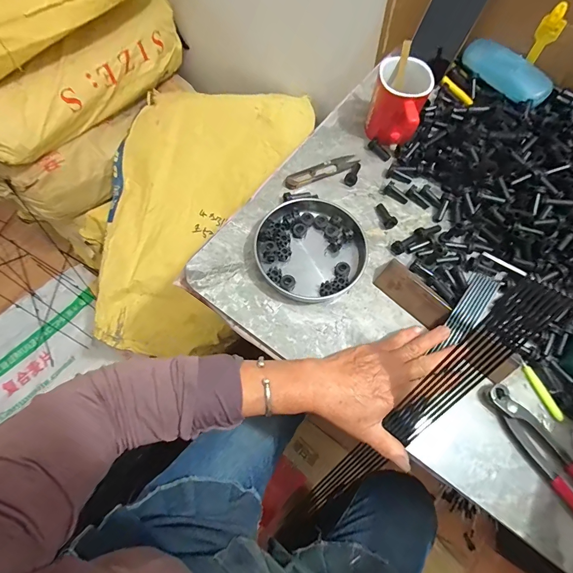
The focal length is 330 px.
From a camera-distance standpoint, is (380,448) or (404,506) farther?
(404,506)

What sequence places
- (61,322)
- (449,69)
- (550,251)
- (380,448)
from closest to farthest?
(380,448) → (550,251) → (449,69) → (61,322)

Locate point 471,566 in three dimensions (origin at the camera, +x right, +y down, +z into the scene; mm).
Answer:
(552, 837, 998)

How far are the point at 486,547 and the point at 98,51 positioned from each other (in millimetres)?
1748

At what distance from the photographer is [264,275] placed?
1.383ft

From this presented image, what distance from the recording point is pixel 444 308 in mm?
398

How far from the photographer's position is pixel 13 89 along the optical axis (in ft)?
2.44

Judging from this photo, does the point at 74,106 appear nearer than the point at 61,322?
Yes

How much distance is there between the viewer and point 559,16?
1.589ft

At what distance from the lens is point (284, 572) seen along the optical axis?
0.47m

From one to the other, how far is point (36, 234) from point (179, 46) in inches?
38.68

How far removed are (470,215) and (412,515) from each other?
0.47 metres

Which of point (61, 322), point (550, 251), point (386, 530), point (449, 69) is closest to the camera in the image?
point (550, 251)

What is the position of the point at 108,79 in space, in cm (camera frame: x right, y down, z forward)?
(-45.8, -53.2, 85.6)

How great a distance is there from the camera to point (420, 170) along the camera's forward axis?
1.627 feet

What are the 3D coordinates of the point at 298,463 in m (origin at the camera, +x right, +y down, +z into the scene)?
(0.036, 0.550, 1.035)

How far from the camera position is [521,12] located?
0.52 m

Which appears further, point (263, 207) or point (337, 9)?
point (337, 9)

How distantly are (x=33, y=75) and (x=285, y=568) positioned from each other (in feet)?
3.53

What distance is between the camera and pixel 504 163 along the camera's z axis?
466 mm

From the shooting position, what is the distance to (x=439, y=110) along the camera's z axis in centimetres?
55.0

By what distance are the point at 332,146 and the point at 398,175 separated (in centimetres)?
11.2

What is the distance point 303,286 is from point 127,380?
0.752 ft
